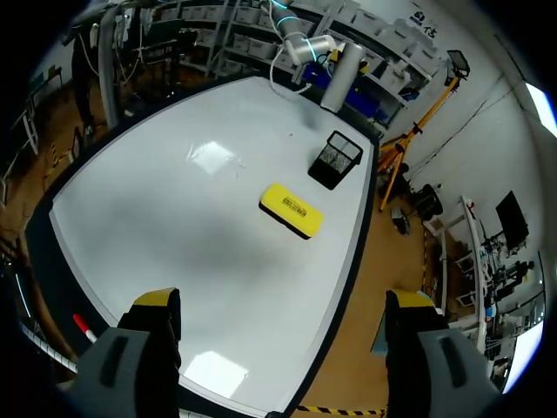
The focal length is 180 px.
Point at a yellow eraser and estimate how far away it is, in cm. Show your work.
Position in the image: (283, 205)
Edge pixels: (265, 192), (317, 229)
Apparent size = √((317 - 265)² + (229 - 192)²) = 64 px
Physical size ≈ 10.9 cm
Distance = focal length · physical size / apparent size = 180 · 10.9 / 64 = 30.7 cm
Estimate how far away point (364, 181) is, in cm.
48.0
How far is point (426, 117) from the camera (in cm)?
120.6
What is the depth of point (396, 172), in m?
1.578
